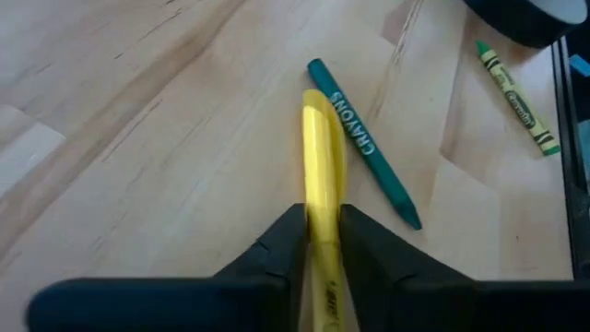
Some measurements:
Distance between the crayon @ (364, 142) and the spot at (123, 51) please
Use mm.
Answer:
96 mm.
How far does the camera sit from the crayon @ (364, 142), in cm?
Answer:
12.2 cm.
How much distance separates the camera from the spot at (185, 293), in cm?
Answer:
3.4 cm.
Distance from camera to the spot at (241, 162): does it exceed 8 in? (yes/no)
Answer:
No.
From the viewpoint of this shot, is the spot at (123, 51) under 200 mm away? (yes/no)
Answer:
Yes.
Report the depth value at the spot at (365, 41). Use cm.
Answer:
15.8 cm.
